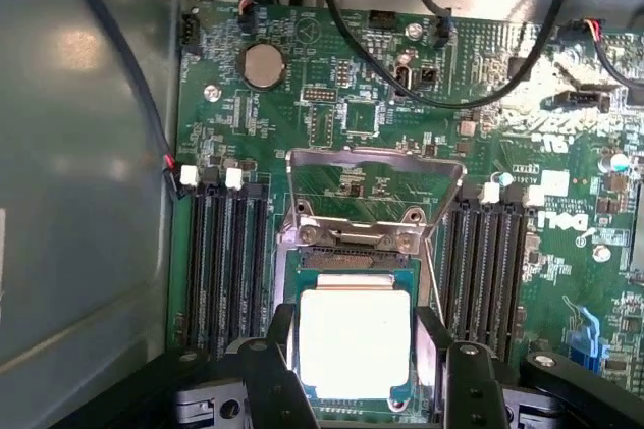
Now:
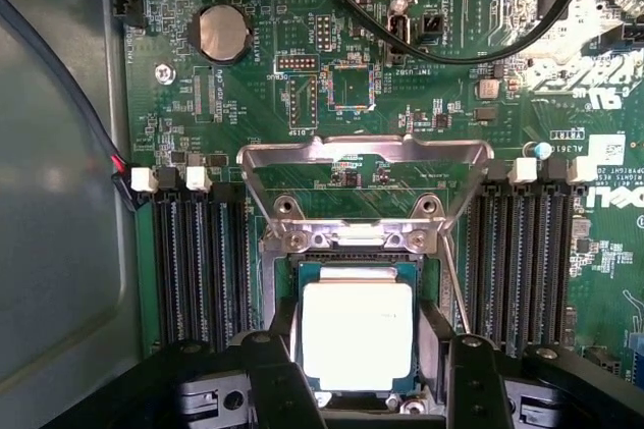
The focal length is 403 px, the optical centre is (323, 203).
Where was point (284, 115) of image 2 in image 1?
[306, 134]
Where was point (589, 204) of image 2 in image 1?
[540, 224]
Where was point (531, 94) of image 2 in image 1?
[500, 135]
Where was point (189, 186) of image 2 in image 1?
[227, 184]
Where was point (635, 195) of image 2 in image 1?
[575, 220]
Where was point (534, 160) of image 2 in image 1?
[498, 185]
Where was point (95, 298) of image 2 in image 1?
[141, 268]
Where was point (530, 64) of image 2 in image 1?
[500, 112]
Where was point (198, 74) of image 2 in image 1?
[239, 96]
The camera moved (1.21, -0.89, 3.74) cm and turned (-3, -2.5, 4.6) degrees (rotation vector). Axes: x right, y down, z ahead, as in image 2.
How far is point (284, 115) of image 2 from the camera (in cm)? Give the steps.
Match in image 1: (306, 134)
Lens distortion: small
Without the rotation = (306, 134) rotated by (3, 2.5, -4.6) degrees = (317, 113)
Shift in x = 317 - 284 = 33 px
Pixels from centre = 317 - 323 = -6 px
Depth = (focal length · move right - pixels from centre · move ahead) / shift = (403 · 1.21 - (-6) · 3.74) / 33 = (487.63 - (-22.44)) / 33 = 510.07 / 33 = 15.5 cm
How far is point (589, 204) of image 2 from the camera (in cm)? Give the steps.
Match in image 1: (540, 224)
Lens distortion: small
Without the rotation = (540, 224) rotated by (3, 2.5, -4.6) degrees = (563, 185)
Shift in x = 563 - 589 = -26 px
Pixels from centre = 563 - 323 = 240 px
Depth = (focal length · move right - pixels from centre · move ahead) / shift = (403 · 1.21 - 240 · 3.74) / (-26) = (487.63 - 897.6) / (-26) = -409.97 / (-26) = 15.8 cm
